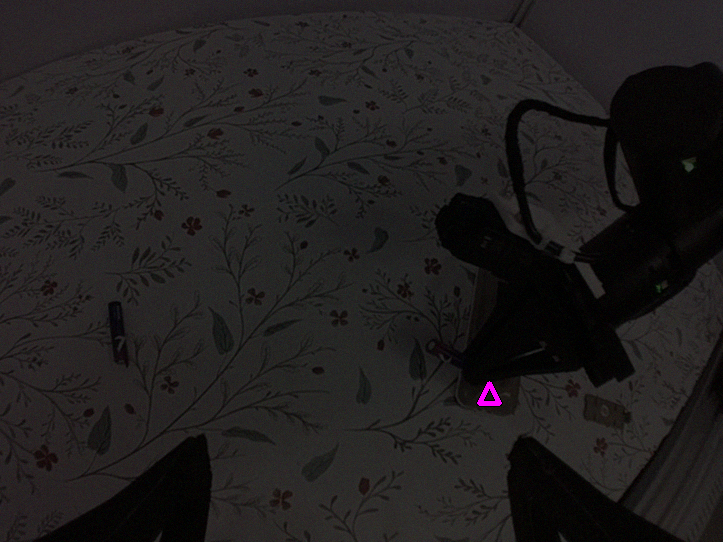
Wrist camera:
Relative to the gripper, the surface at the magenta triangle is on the right.
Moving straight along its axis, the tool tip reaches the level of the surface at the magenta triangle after 0.134 metres.
